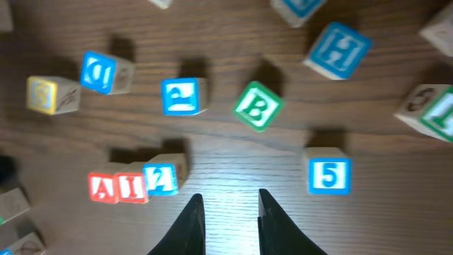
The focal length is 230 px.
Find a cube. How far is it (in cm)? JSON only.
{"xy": [107, 70], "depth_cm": 19.5}
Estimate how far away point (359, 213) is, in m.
0.209
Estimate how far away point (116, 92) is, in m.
0.208
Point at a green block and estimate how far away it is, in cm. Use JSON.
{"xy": [436, 119], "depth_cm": 15.7}
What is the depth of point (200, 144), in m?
0.225
